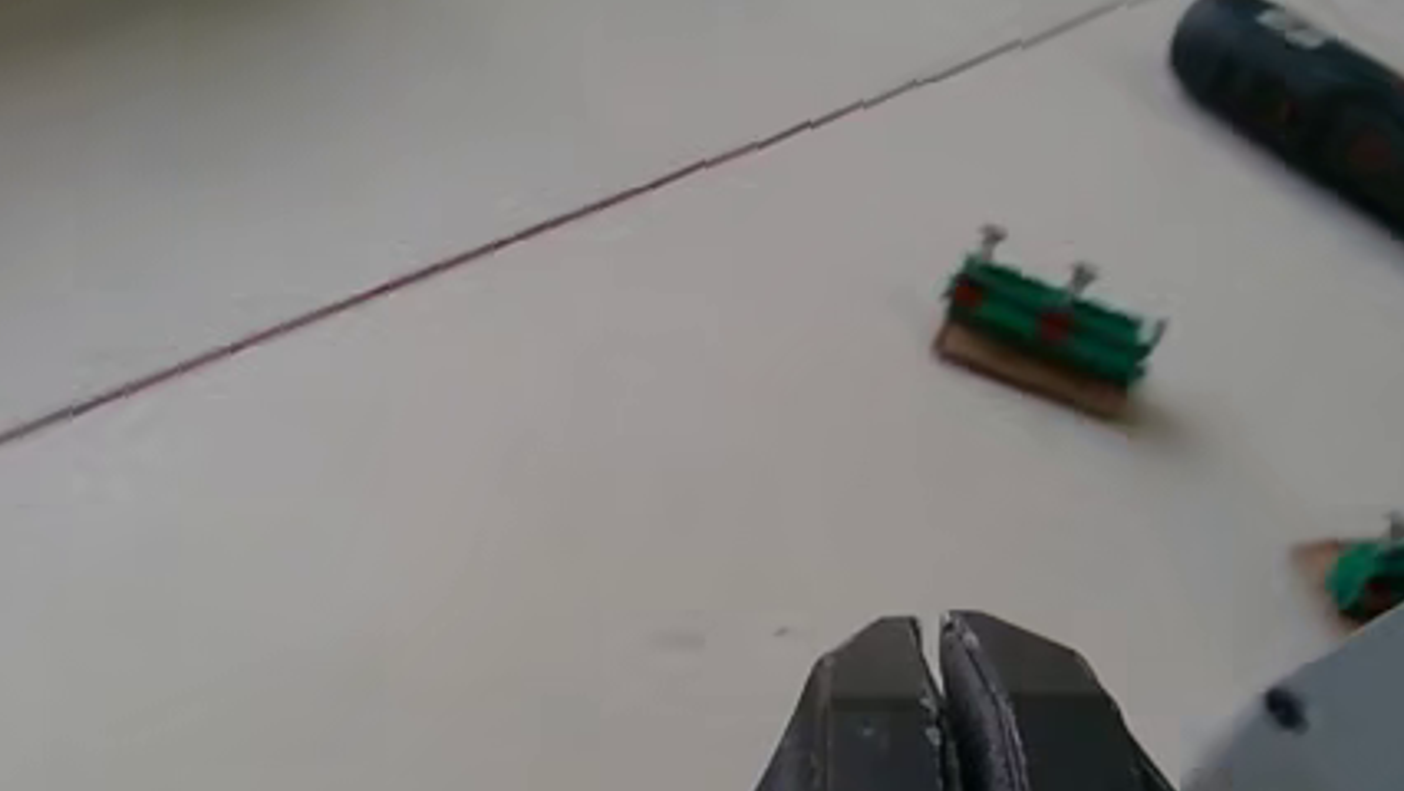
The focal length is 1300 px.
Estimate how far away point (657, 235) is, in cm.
30.0
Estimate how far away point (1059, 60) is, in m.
0.411
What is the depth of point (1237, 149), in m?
0.403
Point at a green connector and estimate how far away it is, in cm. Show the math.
Location: (1079, 334)
Endpoints: (959, 269), (1150, 351)
Apparent size = √((1150 - 959)² + (351 - 269)²) = 208 px
Physical size ≈ 4.7 cm
Depth = focal length · physical size / apparent size = 1300 · 4.7 / 208 = 29.4 cm
